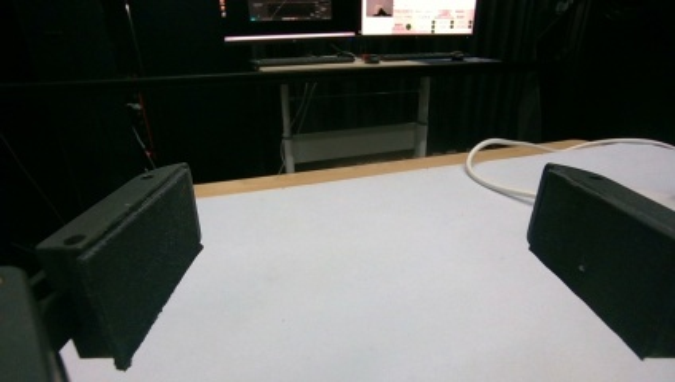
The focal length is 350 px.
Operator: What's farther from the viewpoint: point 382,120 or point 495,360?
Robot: Point 382,120.
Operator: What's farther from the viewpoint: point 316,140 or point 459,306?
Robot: Point 316,140.
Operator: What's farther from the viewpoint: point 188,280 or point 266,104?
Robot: Point 266,104.
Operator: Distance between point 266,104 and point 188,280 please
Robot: 1886 millimetres.
